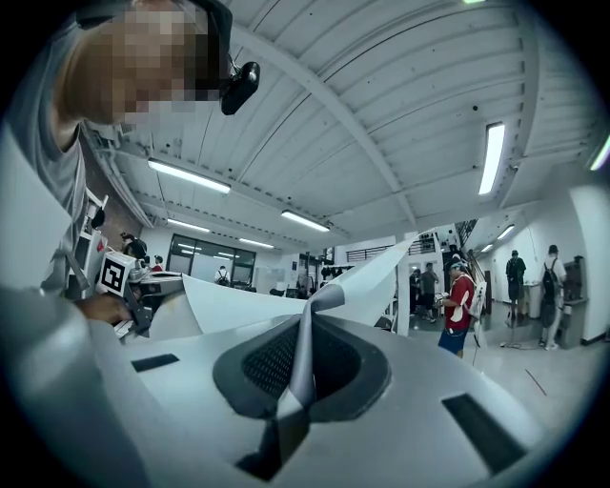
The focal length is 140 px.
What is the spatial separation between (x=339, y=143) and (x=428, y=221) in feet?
9.836

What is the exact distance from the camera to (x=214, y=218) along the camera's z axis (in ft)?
12.426

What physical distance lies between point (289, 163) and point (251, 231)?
3061 millimetres

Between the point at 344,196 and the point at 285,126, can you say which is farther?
the point at 344,196

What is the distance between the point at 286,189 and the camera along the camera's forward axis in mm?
2547

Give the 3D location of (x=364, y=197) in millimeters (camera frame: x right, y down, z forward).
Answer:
(1170, -899, 2595)

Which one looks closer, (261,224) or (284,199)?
(284,199)

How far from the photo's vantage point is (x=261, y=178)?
2276mm

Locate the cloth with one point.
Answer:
(248, 306)

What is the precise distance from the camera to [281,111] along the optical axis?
3.889 ft

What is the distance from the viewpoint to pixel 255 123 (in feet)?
4.338

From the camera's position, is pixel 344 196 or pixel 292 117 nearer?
pixel 292 117

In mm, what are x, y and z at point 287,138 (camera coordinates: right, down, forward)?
(-205, -1298, 1532)

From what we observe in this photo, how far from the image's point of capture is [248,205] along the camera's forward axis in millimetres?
3117

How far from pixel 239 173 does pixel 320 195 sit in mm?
1514

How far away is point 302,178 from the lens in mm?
2254

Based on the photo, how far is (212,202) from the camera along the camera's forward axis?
2999mm

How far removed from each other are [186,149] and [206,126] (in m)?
0.601
